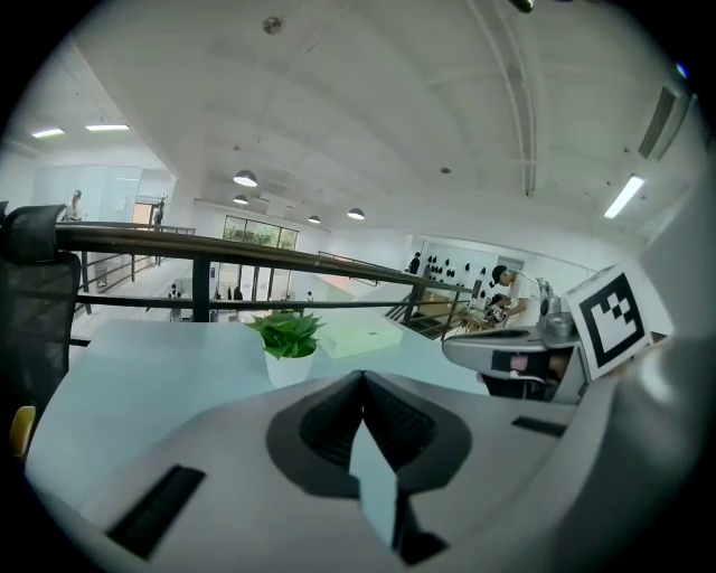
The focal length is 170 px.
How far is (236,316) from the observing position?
21.774 ft

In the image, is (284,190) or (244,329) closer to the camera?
(244,329)

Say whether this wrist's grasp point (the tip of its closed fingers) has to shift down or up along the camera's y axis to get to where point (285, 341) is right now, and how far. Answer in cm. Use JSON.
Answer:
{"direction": "down", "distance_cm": 4.3}

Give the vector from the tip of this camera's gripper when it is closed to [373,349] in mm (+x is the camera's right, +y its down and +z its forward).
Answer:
(42, 157, 441)

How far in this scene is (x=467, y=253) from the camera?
16.520 ft

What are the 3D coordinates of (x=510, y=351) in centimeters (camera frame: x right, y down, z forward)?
(13.2, 5.6, 11.1)

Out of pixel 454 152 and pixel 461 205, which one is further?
pixel 461 205

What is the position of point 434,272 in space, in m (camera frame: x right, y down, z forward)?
(2.785, -0.570, 5.837)

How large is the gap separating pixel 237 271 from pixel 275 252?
7845mm

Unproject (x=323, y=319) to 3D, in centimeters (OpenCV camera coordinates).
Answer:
(-11.8, 10.7, 56.0)

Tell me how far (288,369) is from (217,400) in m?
0.149

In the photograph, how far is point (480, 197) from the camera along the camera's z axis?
3.258 metres

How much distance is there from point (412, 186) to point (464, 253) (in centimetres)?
281.5

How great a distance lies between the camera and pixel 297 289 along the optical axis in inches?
319.12

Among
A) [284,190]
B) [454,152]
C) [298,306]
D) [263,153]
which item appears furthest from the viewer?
[284,190]

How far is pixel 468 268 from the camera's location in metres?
5.001

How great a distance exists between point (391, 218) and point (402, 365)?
5.339m

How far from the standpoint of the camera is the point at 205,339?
0.353 metres

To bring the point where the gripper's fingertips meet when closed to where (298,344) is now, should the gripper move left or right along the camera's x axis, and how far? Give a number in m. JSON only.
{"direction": "left", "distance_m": 0.118}

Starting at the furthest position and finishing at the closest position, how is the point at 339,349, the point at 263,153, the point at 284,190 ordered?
1. the point at 284,190
2. the point at 263,153
3. the point at 339,349

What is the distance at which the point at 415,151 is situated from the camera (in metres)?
2.901

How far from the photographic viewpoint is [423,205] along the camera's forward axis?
4.330 metres

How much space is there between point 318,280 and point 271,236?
2922mm

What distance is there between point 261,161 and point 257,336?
579.4 cm

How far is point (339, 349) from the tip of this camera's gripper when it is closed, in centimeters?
37.1

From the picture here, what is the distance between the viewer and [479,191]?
3.265 meters

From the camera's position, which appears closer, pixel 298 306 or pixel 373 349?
pixel 373 349
